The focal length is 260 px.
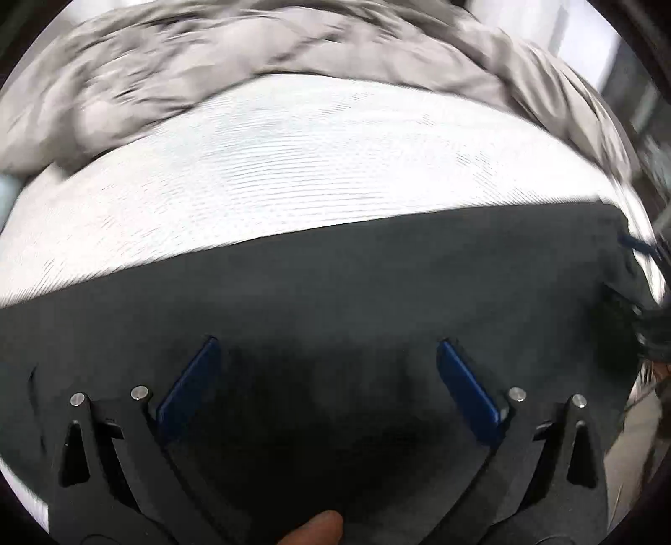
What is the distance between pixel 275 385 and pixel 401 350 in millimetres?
73

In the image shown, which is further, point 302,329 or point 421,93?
point 421,93

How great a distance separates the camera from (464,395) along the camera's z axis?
0.081 meters

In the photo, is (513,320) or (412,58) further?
(412,58)

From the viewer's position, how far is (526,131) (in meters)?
0.358

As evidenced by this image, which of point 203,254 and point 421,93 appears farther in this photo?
point 421,93

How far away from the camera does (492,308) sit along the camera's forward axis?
15.6 centimetres

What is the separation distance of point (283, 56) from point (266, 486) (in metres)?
0.586

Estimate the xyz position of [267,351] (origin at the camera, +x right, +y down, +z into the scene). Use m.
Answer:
(-0.036, 0.049, 0.141)

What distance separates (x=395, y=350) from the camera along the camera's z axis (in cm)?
14.2

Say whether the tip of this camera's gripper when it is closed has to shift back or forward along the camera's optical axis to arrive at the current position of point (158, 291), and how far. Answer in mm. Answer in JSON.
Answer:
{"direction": "forward", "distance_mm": 34}

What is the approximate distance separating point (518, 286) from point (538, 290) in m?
0.022

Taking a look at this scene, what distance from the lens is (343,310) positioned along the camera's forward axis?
0.157m

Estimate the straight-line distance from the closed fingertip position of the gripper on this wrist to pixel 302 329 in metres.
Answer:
0.026

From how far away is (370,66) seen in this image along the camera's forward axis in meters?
0.385

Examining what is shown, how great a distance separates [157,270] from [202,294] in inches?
2.11

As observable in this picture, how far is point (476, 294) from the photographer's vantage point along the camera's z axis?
0.163 meters

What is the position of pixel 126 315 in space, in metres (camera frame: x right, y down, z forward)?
(-0.156, 0.038, 0.151)

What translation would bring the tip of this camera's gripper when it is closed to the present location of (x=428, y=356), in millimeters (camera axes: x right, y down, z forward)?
(57, 18, 9)

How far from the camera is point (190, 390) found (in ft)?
0.268

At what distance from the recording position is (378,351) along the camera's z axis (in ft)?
0.465

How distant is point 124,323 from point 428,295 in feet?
0.727

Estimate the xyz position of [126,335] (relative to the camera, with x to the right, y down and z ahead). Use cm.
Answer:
(-15.0, 5.0, 14.3)

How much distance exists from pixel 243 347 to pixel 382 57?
20.85 inches

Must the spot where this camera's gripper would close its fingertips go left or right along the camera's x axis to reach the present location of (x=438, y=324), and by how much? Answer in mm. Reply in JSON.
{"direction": "right", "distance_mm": 67}
